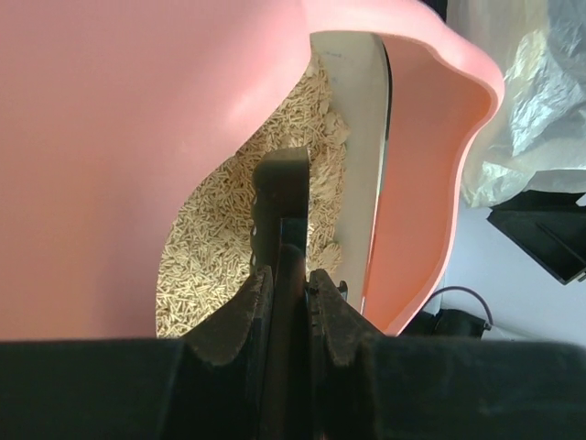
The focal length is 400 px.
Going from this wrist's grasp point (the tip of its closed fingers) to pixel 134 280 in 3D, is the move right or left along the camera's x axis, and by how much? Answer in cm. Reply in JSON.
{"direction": "left", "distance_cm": 3.6}

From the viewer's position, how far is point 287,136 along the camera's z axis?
0.989 ft

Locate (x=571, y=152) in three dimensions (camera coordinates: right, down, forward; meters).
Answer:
(0.171, -0.041, 0.240)

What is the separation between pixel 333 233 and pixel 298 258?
0.706ft

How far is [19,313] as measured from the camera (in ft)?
0.342

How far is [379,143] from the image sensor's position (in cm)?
31.3

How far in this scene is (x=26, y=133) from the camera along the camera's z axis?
95 millimetres

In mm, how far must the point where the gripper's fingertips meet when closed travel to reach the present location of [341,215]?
211

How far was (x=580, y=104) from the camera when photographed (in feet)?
0.748

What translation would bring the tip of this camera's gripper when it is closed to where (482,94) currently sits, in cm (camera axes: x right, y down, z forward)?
(10.7, -8.8, 6.8)

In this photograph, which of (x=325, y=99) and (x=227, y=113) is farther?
(x=325, y=99)

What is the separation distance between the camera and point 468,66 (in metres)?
0.199

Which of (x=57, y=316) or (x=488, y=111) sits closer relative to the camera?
(x=57, y=316)

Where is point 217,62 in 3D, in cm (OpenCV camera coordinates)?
(-1.6, -3.4, 8.6)

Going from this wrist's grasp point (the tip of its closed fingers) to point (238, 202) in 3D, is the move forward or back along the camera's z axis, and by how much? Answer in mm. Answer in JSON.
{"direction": "forward", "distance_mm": 140}

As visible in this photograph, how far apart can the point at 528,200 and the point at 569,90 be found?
0.414 ft

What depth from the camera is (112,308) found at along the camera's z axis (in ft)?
0.320

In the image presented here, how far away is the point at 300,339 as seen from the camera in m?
0.101

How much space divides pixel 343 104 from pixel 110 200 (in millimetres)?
257

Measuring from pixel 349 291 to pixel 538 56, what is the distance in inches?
9.05

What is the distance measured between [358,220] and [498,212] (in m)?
0.117

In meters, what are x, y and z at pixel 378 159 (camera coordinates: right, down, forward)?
(0.069, -0.049, 0.317)

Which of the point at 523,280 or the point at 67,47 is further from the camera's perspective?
the point at 523,280

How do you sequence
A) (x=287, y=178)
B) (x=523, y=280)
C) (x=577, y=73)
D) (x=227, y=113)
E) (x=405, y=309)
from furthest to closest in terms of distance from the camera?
1. (x=523, y=280)
2. (x=405, y=309)
3. (x=577, y=73)
4. (x=287, y=178)
5. (x=227, y=113)

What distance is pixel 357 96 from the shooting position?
30.9 cm

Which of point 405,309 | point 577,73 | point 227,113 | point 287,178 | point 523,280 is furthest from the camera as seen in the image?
point 523,280
